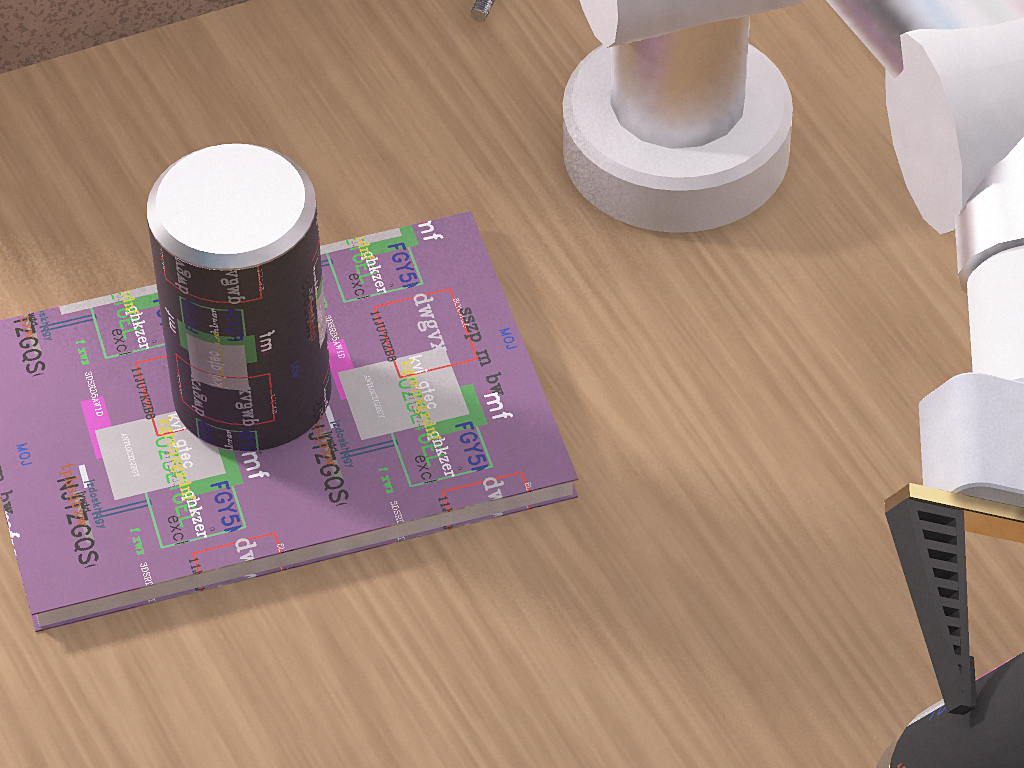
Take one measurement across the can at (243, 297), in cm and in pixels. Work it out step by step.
Physical size ~ 6.5 cm
Opposite edges: (159, 304), (323, 291)
Size in pixels = sqrt((323 - 159)**2 + (304 - 291)**2) = 165 px
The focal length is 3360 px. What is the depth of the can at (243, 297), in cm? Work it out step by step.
Depth = focal length * physical size / size in pixels = 3360 * 6.5 / 165 = 132.4 cm
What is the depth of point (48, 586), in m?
1.338
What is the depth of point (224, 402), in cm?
135.1
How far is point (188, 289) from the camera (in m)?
1.302
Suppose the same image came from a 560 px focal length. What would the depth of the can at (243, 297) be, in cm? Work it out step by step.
Depth = focal length * physical size / size in pixels = 560 * 6.5 / 165 = 22.1 cm
